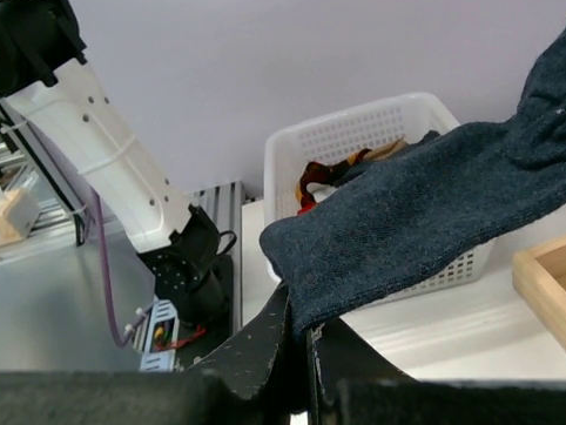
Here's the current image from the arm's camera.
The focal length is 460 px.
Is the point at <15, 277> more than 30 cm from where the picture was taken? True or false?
True.

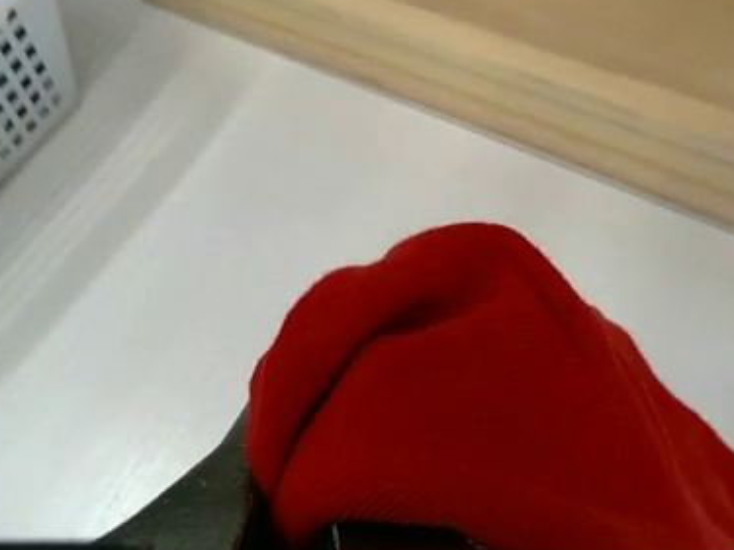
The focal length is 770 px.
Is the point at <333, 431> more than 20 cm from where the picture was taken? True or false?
False.

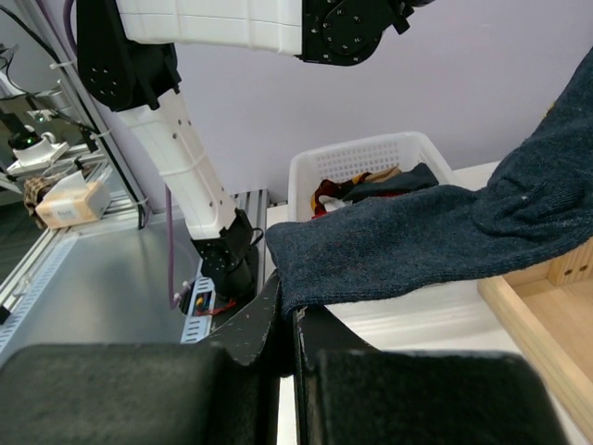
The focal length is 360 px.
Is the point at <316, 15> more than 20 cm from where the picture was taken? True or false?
True.

